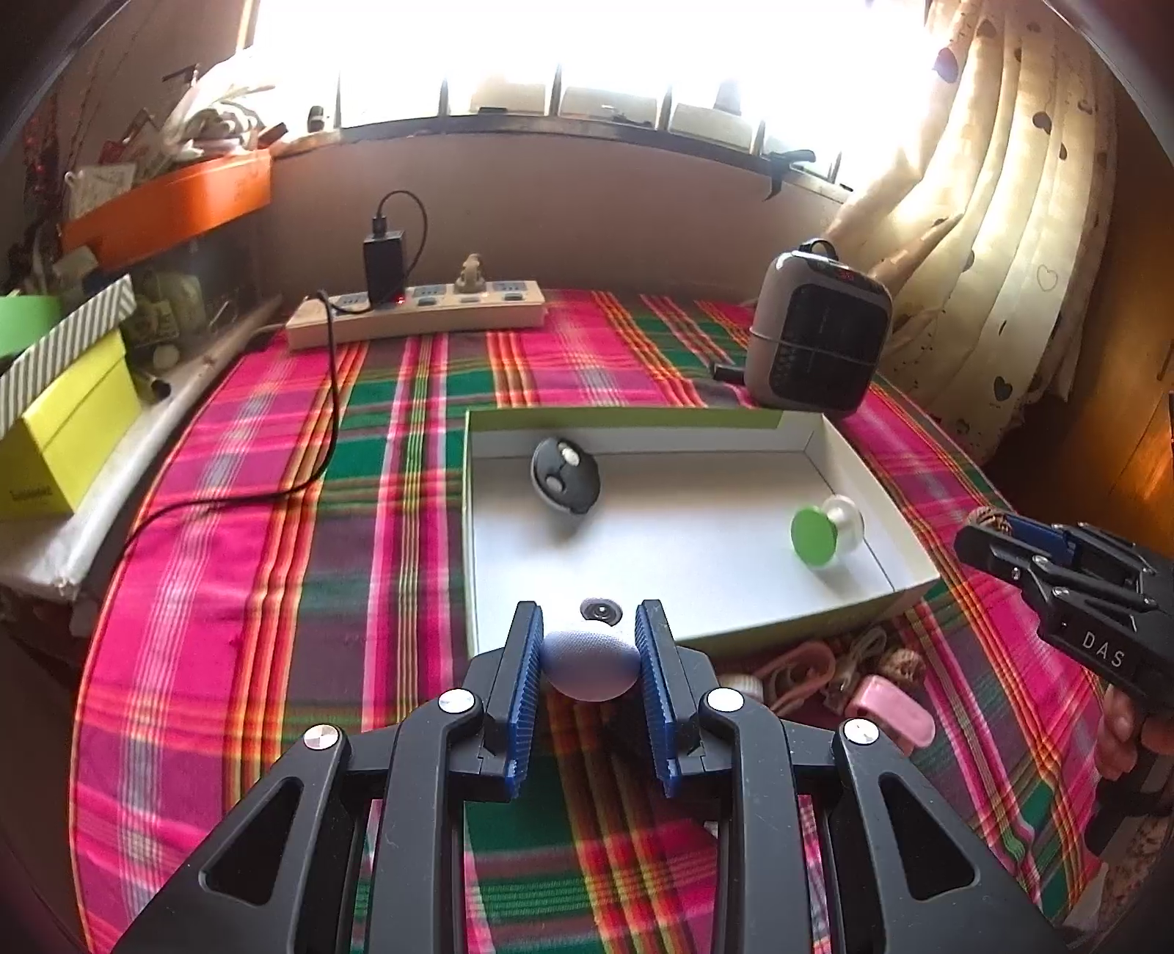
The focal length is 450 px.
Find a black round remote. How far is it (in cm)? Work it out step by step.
Position in the image: (565, 476)
Opposite edges: (533, 451), (596, 500)
Size in the image = sqrt((596 - 533)^2 + (500 - 451)^2) = 80 px
Physical size ≈ 4.1 cm
Depth = focal length * physical size / size in the image = 450 * 4.1 / 80 = 23.1 cm
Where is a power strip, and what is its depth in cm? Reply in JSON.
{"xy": [418, 312], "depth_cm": 36.3}
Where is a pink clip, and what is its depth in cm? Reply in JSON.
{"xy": [888, 708], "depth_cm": 14.7}
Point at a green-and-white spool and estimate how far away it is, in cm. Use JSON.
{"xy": [822, 532], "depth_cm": 21.4}
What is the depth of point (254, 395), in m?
0.29
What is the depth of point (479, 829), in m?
0.12
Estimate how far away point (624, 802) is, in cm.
13.8
